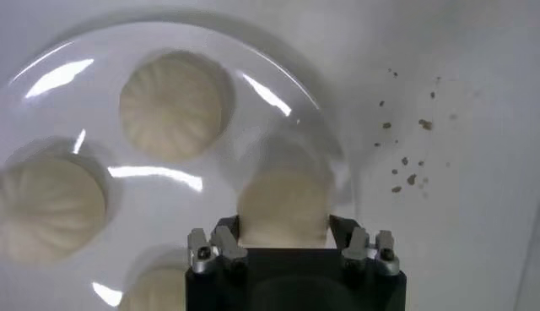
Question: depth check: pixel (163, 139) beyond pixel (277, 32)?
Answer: No

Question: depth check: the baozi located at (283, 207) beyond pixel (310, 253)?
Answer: Yes

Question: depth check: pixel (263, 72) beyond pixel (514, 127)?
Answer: No

